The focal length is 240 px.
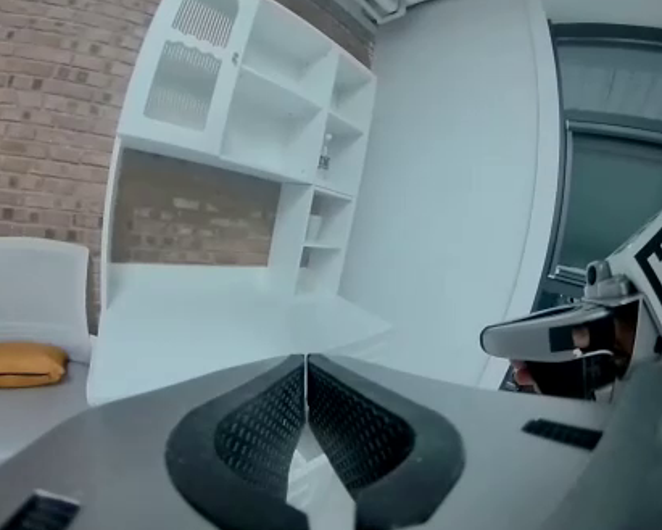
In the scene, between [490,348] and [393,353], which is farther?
[393,353]

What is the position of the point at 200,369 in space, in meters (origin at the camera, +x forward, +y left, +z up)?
(0.476, 0.280, -0.237)

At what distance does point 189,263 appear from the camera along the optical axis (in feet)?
3.127

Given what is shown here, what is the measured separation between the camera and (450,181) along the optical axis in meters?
1.122

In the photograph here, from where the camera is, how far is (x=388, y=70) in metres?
1.303

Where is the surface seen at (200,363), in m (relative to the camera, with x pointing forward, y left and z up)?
(0.495, 0.290, -0.231)

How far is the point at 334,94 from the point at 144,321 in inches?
53.00

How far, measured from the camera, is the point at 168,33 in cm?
40.6

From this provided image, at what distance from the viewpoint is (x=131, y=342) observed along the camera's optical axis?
466mm

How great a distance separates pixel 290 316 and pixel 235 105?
0.875 m

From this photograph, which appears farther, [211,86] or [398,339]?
[398,339]

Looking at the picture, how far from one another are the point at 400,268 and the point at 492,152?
74.0cm

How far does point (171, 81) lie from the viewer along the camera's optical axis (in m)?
0.486

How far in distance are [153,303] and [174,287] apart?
167mm

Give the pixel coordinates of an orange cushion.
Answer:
(12,361)

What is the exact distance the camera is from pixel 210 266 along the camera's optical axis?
0.967 metres

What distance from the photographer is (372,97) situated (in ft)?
3.496

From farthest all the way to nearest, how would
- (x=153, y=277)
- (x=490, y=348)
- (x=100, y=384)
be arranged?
(x=153, y=277), (x=100, y=384), (x=490, y=348)
